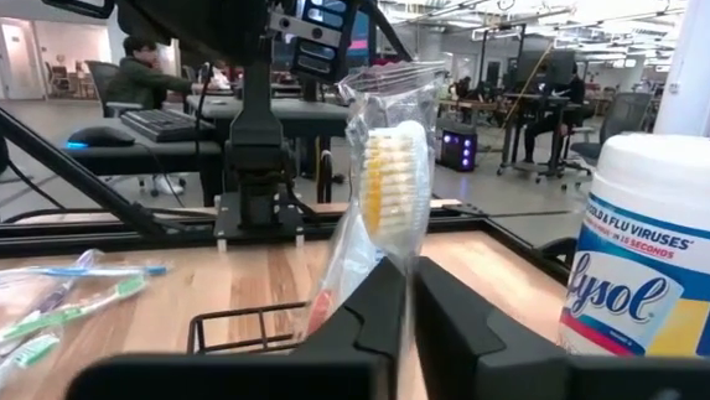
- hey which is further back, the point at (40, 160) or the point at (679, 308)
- The point at (40, 160)
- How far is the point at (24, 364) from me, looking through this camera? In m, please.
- 0.303 metres
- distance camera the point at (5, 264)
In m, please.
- 0.490 metres
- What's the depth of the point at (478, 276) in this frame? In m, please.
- 0.514 metres
